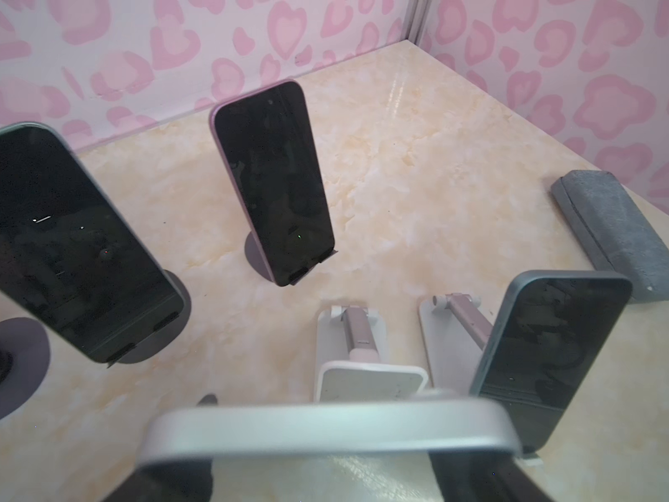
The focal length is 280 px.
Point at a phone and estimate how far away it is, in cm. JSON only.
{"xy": [259, 124], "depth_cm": 18.9}
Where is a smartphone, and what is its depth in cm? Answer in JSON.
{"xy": [560, 311], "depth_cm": 15.9}
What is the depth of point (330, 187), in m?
0.36
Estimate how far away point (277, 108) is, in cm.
19.3
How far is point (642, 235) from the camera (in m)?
0.32
